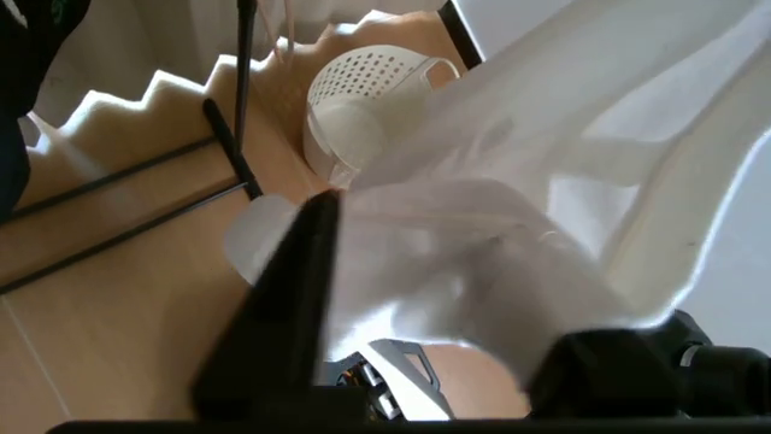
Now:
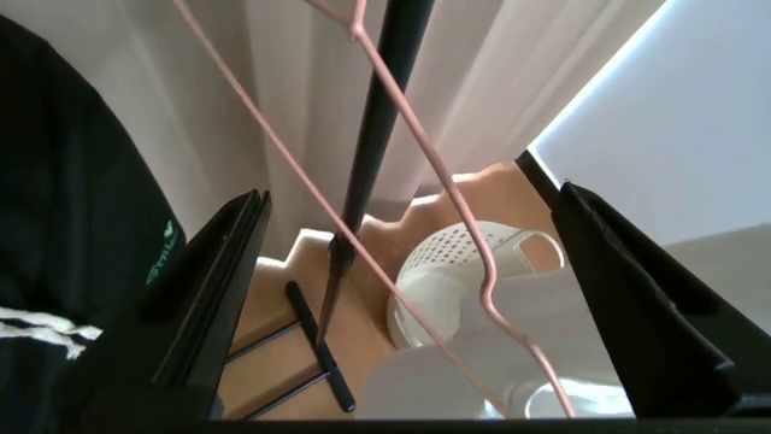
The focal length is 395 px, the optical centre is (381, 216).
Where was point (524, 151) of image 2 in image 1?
[447, 1]
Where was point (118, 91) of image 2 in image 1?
out of view
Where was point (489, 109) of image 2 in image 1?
out of view
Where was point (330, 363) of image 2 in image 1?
[248, 174]
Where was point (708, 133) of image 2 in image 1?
out of view
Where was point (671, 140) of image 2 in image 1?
out of view
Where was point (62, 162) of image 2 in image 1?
out of view
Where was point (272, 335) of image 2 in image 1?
[190, 149]
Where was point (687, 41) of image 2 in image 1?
out of view
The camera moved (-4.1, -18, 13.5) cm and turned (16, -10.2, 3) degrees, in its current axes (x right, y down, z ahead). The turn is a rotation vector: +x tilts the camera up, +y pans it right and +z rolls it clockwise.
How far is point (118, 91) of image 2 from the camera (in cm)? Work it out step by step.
Same point in image 1: out of view, so can't triangulate
Depth ≈ 47.6 cm
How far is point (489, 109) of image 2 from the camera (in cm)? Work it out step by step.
Same point in image 1: out of view, so can't triangulate
Depth ≈ 103.1 cm
